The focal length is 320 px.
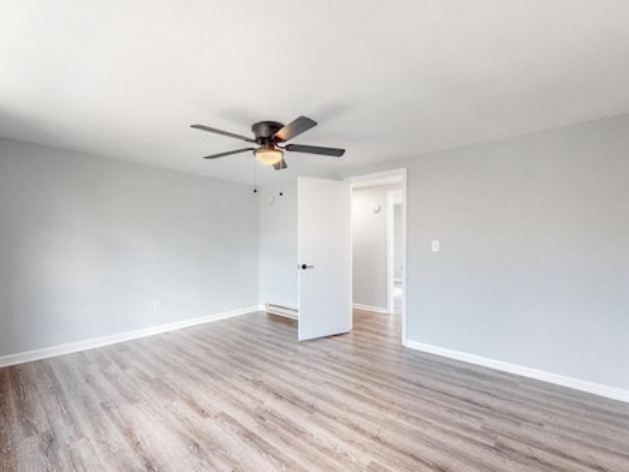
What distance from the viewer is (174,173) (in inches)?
175

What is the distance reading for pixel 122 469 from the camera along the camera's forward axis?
5.64 feet

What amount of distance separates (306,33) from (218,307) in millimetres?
4313

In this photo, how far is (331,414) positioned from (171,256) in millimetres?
3184

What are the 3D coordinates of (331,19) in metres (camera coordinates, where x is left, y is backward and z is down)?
(-0.07, -1.47, -1.00)

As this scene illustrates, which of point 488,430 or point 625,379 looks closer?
point 488,430

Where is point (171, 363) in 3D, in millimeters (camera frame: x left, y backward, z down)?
(1491, -3206, 1331)

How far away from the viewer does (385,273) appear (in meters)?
5.54

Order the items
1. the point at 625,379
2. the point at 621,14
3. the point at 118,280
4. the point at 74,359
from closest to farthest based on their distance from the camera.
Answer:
the point at 621,14, the point at 625,379, the point at 74,359, the point at 118,280

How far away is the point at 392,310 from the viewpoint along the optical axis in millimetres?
5468

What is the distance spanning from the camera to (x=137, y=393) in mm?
2581

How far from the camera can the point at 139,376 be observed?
2.89 meters

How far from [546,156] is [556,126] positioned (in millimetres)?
255

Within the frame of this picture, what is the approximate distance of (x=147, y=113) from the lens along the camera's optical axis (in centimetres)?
251

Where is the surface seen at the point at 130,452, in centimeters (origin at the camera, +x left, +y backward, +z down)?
(112, -186, 132)

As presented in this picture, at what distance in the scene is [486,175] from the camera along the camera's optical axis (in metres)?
3.28

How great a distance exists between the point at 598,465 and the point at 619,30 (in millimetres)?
2327

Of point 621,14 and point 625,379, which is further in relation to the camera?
point 625,379

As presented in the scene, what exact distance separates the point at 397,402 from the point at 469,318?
1357 mm

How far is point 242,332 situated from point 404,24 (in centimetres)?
390

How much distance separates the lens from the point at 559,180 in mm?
2899

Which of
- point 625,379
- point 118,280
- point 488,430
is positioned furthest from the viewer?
point 118,280

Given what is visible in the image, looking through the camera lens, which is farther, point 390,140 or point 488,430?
point 390,140
